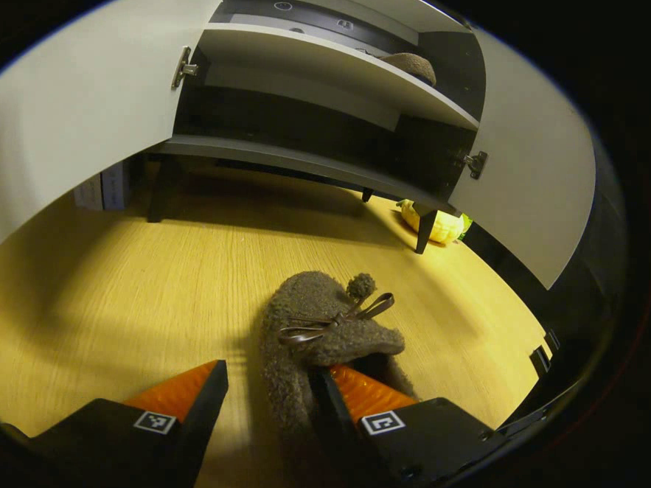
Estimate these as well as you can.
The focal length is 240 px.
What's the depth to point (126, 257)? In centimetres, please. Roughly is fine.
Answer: 19 cm
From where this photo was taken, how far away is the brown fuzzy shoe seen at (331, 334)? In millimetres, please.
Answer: 133 mm
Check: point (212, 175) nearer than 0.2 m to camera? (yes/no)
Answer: No
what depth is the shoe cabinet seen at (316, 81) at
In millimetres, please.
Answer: 427 mm
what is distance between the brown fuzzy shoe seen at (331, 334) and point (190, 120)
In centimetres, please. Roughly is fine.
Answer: 56 cm
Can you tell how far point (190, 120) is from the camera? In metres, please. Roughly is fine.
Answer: 0.41 m
